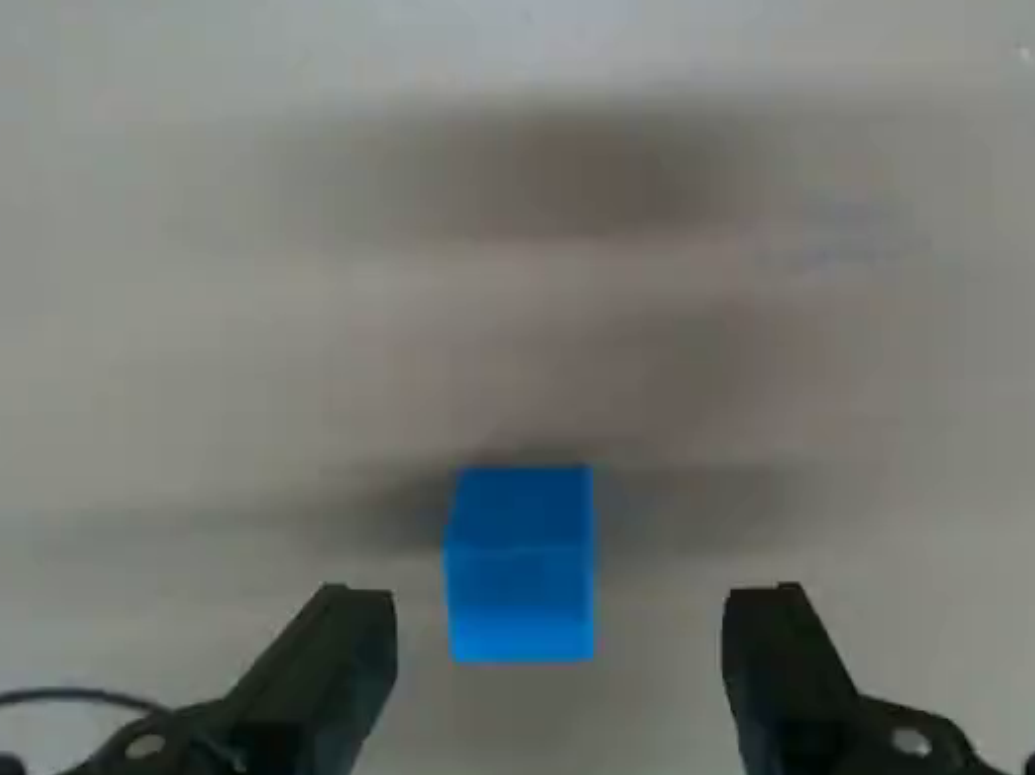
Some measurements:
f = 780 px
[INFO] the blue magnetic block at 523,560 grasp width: 3.5cm
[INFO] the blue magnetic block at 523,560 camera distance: 17.8cm
